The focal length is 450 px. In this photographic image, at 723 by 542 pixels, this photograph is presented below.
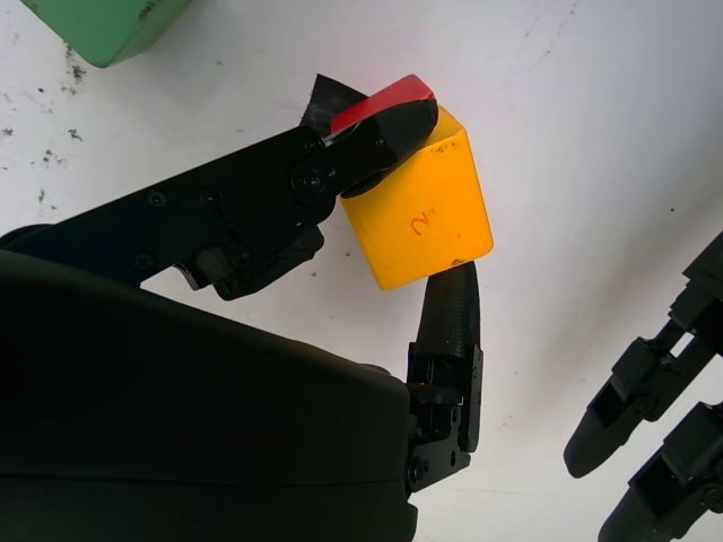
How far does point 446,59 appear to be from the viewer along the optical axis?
8.67 inches

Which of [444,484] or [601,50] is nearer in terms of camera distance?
[601,50]

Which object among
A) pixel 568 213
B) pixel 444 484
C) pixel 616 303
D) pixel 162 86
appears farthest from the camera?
pixel 444 484

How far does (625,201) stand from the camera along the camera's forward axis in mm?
276

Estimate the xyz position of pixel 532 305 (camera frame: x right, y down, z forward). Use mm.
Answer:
(115, 24, 316)

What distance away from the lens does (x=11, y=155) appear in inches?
8.80

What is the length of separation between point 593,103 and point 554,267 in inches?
4.20

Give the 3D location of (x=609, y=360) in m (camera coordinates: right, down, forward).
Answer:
(0.193, 0.072, 0.357)

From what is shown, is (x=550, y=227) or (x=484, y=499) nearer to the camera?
(x=550, y=227)

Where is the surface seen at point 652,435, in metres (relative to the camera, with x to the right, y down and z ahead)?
(0.269, 0.156, 0.420)

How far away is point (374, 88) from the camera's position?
0.224 meters

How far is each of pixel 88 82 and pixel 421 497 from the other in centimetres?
43.6

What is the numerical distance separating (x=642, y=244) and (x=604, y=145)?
83mm

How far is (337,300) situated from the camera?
29.6cm

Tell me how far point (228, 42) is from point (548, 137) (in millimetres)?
174

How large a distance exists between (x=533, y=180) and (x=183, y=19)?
201mm

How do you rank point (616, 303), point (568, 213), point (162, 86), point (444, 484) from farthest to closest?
1. point (444, 484)
2. point (616, 303)
3. point (568, 213)
4. point (162, 86)

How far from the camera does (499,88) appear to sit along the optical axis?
9.08 inches

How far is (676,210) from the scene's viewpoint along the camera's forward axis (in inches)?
11.13

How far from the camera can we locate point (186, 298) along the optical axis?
10.96 inches

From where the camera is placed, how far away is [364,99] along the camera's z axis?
22.6cm

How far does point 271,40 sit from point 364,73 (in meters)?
0.046

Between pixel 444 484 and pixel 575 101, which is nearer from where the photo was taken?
pixel 575 101
